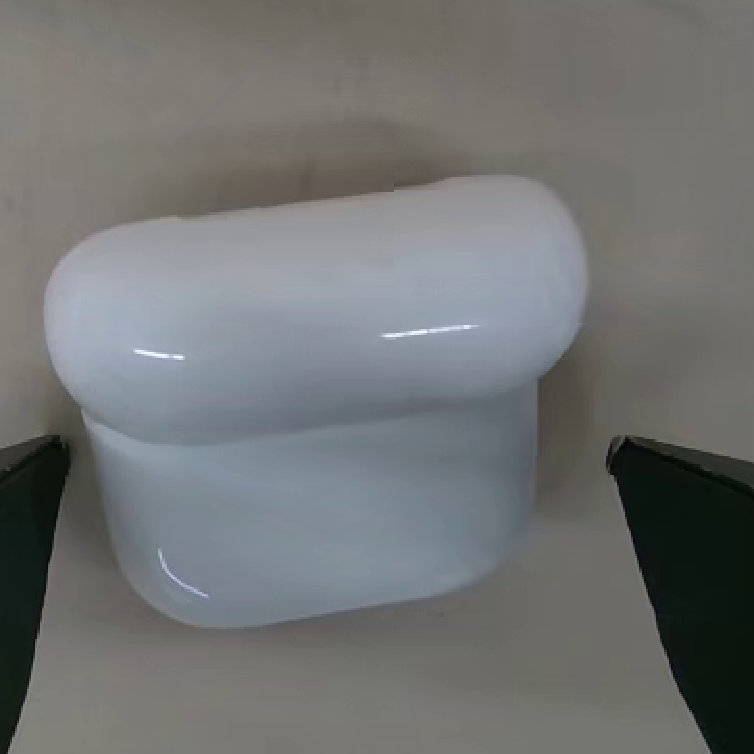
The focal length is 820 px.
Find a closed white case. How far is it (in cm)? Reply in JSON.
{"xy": [317, 392], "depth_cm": 8.0}
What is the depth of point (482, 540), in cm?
9.9
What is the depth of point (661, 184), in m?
0.097
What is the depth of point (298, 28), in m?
0.091
